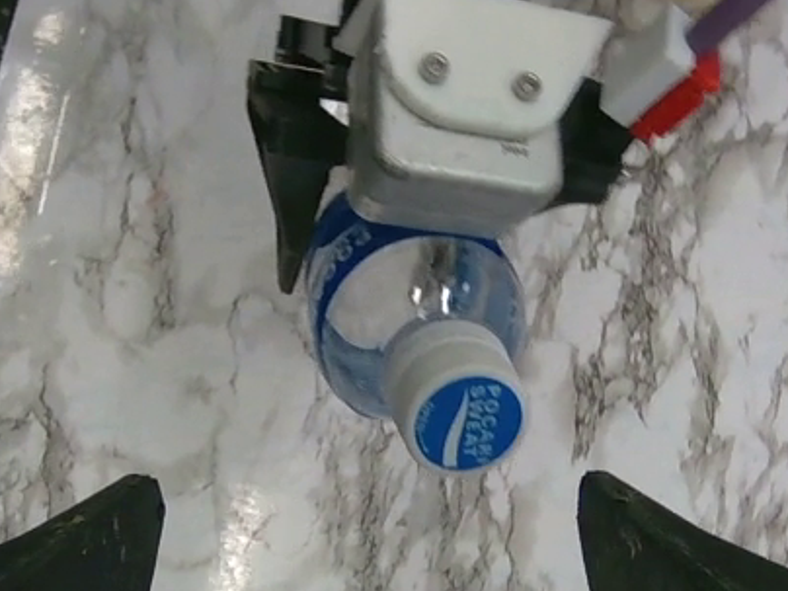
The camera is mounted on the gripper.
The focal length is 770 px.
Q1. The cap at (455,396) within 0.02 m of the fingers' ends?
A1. Nope.

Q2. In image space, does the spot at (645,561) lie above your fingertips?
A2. Nope.

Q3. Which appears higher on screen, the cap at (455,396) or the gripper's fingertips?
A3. The cap at (455,396).

